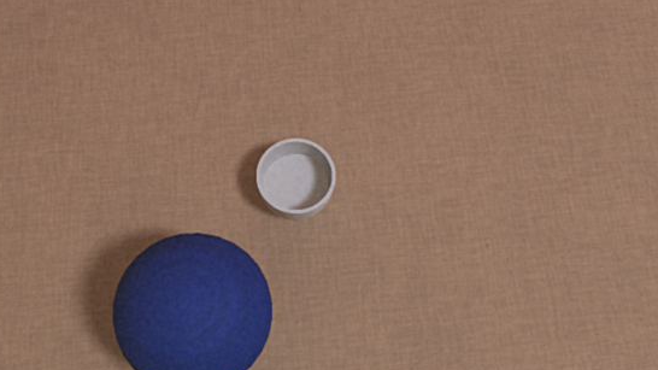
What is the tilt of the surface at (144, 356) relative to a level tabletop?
about 50 deg
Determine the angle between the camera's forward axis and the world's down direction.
about 19 deg
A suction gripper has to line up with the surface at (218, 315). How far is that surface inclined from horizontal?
about 25 deg
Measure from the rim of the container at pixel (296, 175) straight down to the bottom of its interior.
about 14 millimeters
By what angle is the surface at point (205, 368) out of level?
about 51 deg
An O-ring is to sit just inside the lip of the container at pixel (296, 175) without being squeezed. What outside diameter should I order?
about 34 millimeters
